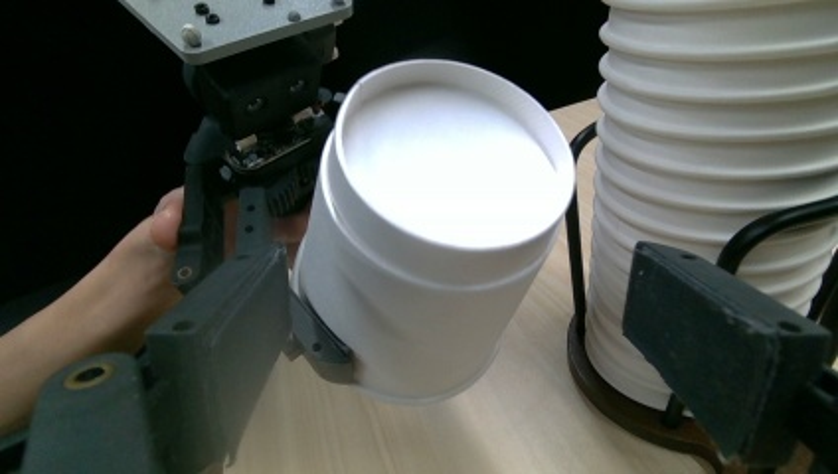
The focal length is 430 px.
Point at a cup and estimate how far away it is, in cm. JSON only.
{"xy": [435, 226], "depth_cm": 9.8}
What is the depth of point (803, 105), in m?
0.120
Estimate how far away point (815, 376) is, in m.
0.061
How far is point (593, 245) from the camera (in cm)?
20.5
